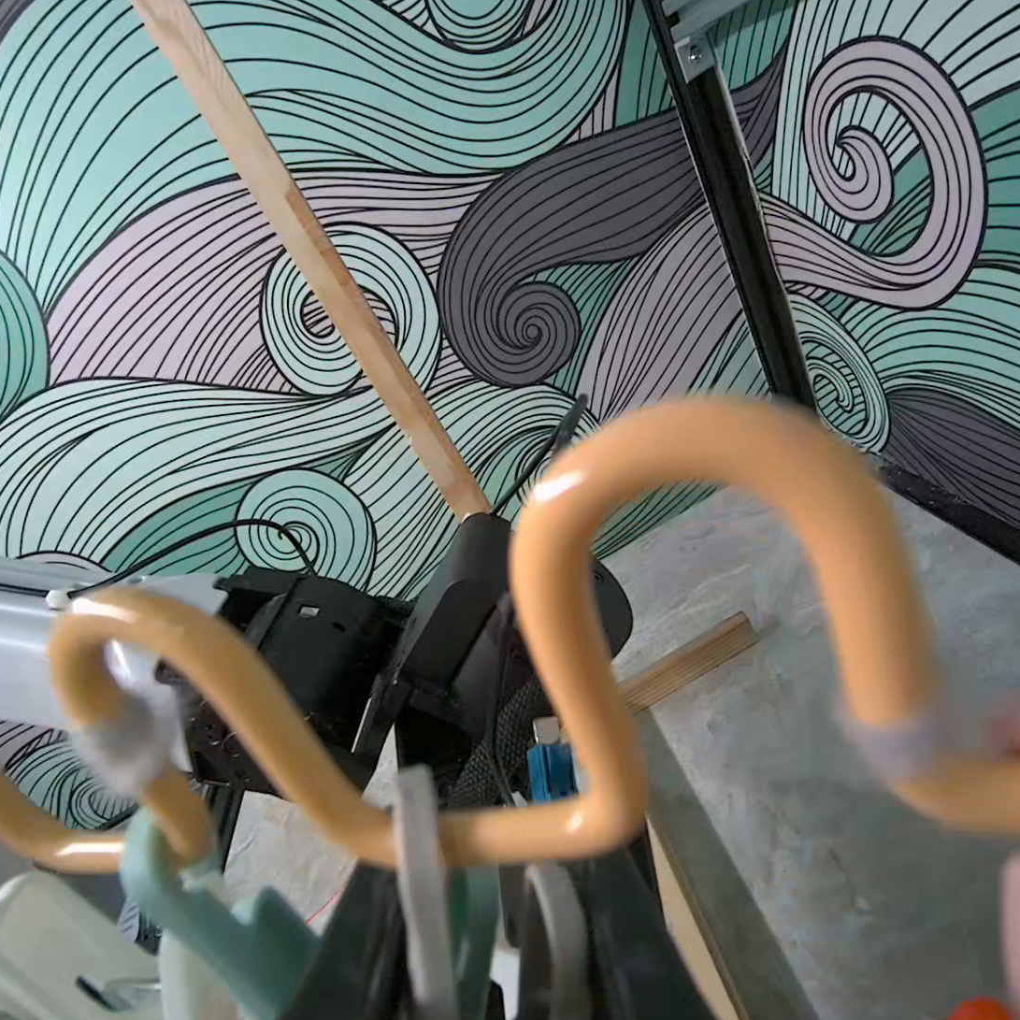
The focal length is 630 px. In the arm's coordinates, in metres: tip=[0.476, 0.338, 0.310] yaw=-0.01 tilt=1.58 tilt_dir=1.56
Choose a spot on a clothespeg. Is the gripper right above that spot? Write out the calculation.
Clothespeg: pixel (425, 903)
Where the gripper would land: (487, 883)
Gap right in the image ≈ 0.004 m
Gap up in the image ≈ -0.017 m
Image right, in the arm's axes = (cos(yaw), sin(yaw)) = (cos(-0.01), sin(-0.01)) = (1.000, -0.010)
Image up, in the arm's axes = (-sin(yaw), cos(yaw)) = (0.010, 1.000)
Move = gap right × image right + gap up × image up = 0.004 × (1.000, -0.010) + (-0.017) × (0.010, 1.000) = (0.004, -0.017) m
Goal = tip + move = (0.476, 0.338) + (0.004, -0.017) = (0.480, 0.321) m
Distance to move = √(0.004² + (-0.017)²) = 0.017 m
Lined up (within 0.02 m)? 0.017 < 0.02, so yes
